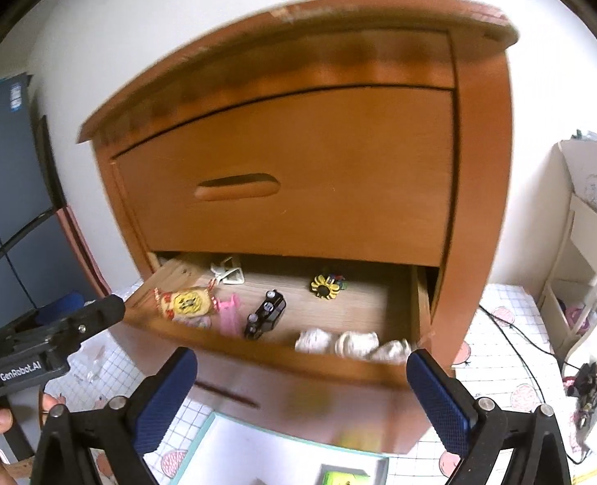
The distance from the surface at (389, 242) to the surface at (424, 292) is three inches.
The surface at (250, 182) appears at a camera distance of nine inches.
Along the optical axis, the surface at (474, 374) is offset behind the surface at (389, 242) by four inches.
